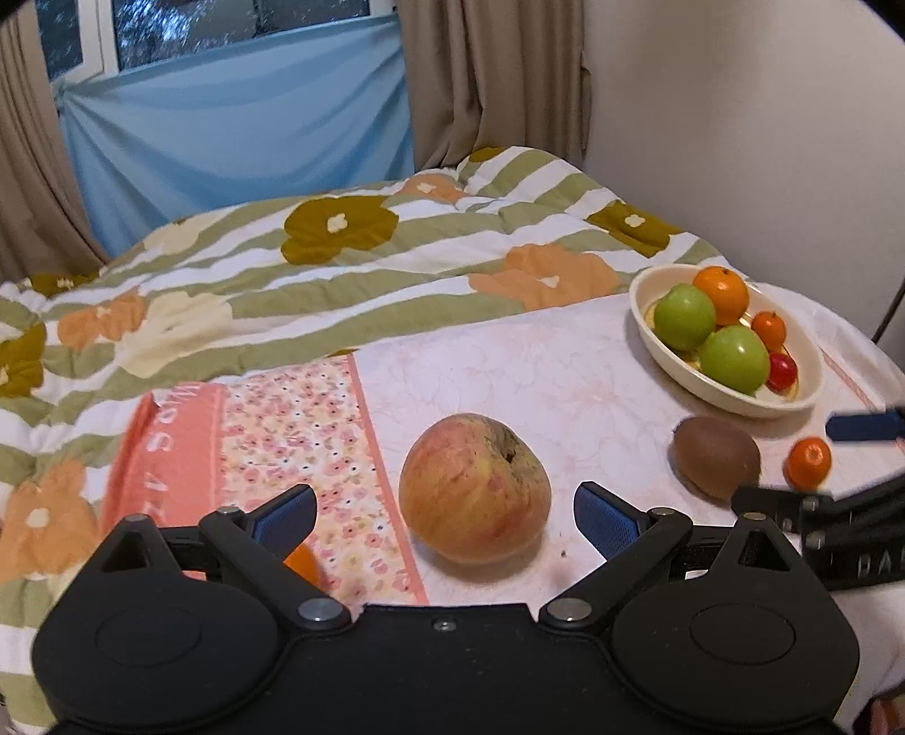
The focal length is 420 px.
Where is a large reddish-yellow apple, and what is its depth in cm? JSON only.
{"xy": [474, 489], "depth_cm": 16.7}
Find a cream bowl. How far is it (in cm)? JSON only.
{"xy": [642, 300], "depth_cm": 34.1}
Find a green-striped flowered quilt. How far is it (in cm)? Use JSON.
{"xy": [339, 266], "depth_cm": 76.6}
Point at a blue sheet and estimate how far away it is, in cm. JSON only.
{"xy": [237, 136], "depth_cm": 104.8}
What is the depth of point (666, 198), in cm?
107.1
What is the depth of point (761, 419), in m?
0.264
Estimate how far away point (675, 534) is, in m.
0.085
